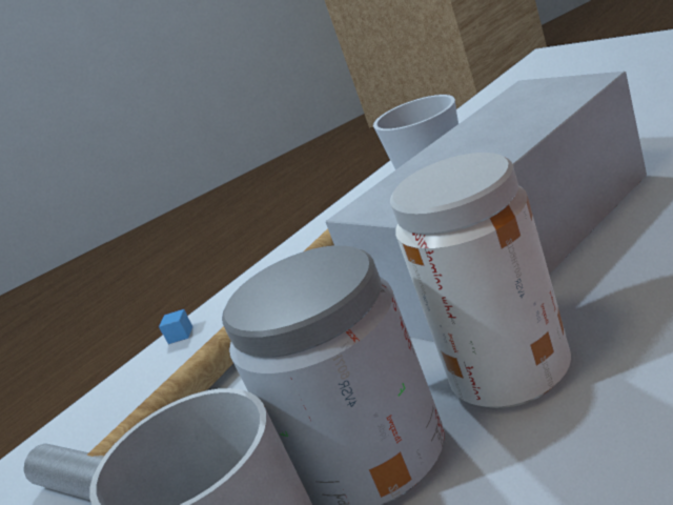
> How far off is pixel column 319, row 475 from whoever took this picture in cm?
Estimated at 38.9 centimetres.
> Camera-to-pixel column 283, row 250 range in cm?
I'd estimate 74.2 centimetres.
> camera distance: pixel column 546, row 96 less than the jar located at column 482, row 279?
nope
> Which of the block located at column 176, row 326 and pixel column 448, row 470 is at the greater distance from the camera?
the block located at column 176, row 326
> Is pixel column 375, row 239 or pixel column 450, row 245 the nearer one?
The closer one is pixel column 450, row 245.
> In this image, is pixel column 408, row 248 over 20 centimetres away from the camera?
yep
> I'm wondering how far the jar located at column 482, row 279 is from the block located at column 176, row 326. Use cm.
Around 32.7 centimetres.
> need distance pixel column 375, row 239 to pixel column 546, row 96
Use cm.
~19.7 centimetres
